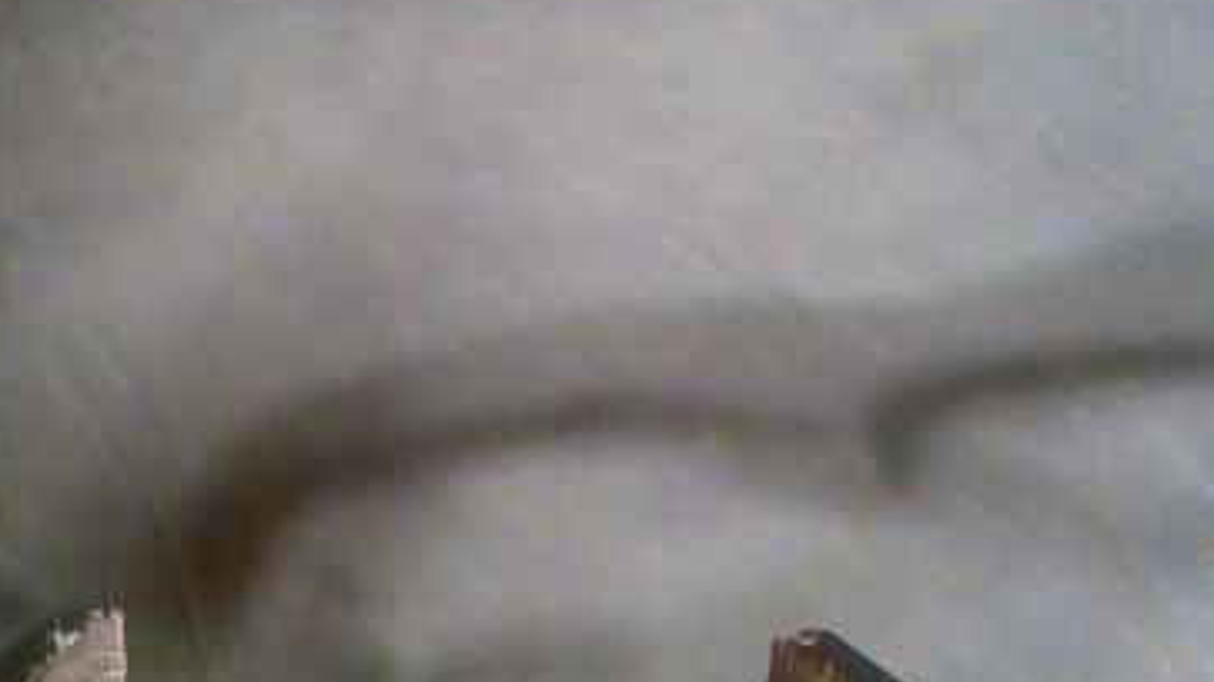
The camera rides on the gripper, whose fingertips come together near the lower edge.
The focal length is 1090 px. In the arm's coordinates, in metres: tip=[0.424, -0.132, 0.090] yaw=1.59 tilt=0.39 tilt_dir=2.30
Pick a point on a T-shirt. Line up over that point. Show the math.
T-shirt: at (503, 195)
Spot straight below the gripper: (278, 372)
Error right in the image ≈ 0.041 m
Error up in the image ≈ 0.029 m
Image right, in the arm's axes = (cos(yaw), sin(yaw)) = (cos(1.59), sin(1.59)) = (-0.019, 1.000)
Image up, in the arm's axes = (-sin(yaw), cos(yaw)) = (-1.000, -0.019)
Move = error right * image right + error up * image up = 0.041 * (-0.019, 1.000) + 0.029 * (-1.000, -0.019) = (-0.030, 0.040) m
New position = tip + move = (0.424, -0.132) + (-0.030, 0.040) = (0.394, -0.092) m
Distance to move = sqrt((-0.030)^2 + 0.040^2) = 0.050 m
Lined up before moving (within 0.02 m)? 0.050 >= 0.02, so no
